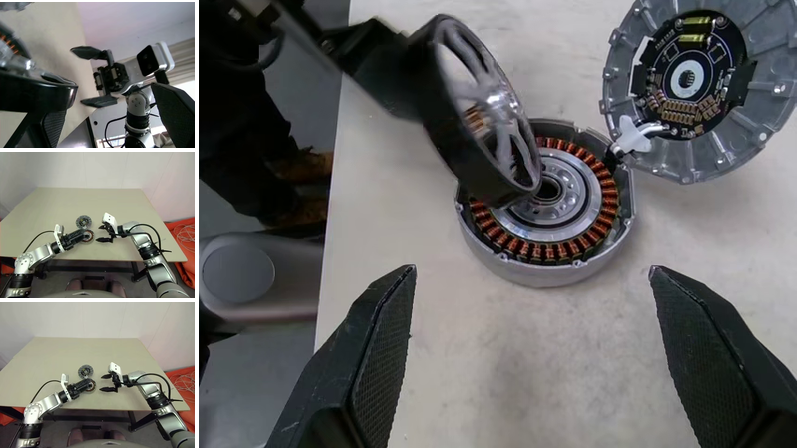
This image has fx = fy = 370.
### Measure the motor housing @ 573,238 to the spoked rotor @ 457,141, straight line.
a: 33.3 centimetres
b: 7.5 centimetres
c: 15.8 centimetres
b: 7.5 centimetres

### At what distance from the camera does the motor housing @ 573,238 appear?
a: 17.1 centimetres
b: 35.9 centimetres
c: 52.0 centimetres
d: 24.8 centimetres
a: 17.1 centimetres

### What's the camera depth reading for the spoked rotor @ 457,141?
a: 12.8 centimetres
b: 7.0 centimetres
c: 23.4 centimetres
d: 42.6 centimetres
a: 12.8 centimetres

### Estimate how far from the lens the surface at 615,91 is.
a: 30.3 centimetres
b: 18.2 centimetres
b: 18.2 centimetres

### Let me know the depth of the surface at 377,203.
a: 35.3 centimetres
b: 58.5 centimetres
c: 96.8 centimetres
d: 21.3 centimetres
d: 21.3 centimetres

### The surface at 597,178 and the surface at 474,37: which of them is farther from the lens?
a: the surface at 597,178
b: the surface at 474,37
a: the surface at 597,178

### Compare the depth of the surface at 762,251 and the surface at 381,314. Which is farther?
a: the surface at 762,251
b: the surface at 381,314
a: the surface at 762,251

